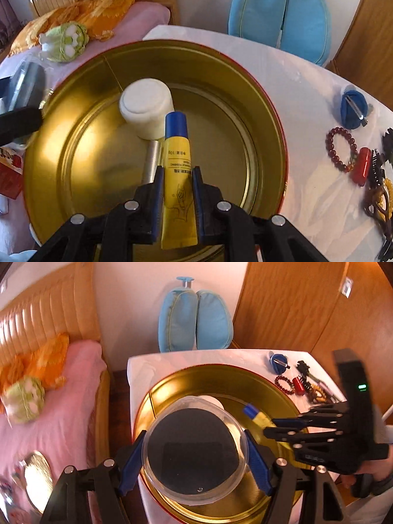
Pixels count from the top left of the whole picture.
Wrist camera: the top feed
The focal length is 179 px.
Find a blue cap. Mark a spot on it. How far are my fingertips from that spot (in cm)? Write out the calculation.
Where the fingertips would meet: pixel (181, 175), depth ~ 12.9 cm
Blue cap: pixel (176, 125), depth ~ 13.6 cm
Ahead = object depth - fingertip depth = 13.6 - 12.9 = 0.7 cm
Right of the fingertips ~ -0.3 cm
Down from the fingertips ~ -3.7 cm
Straight-line distance = sqrt(ahead**2 + right**2 + down**2) = sqrt(0.7**2 + (-0.3)**2 + (-3.7)**2) = 3.8 cm
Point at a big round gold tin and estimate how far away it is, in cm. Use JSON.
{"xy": [221, 72], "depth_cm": 19.3}
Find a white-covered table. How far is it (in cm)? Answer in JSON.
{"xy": [308, 95], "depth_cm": 23.7}
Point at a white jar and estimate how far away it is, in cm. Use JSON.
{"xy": [146, 110], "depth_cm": 17.8}
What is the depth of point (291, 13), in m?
0.47
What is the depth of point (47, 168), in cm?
17.6
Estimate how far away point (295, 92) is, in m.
0.24
